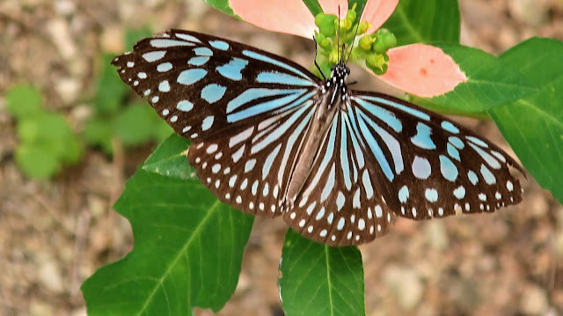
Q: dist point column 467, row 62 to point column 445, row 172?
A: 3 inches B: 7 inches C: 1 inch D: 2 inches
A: C: 1 inch
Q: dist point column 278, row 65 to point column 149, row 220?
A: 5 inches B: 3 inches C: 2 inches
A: C: 2 inches
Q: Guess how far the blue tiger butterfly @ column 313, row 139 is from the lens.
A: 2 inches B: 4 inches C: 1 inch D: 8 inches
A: D: 8 inches
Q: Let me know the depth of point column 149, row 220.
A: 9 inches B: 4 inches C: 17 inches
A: A: 9 inches
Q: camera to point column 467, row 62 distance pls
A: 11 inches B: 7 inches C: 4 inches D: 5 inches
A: B: 7 inches
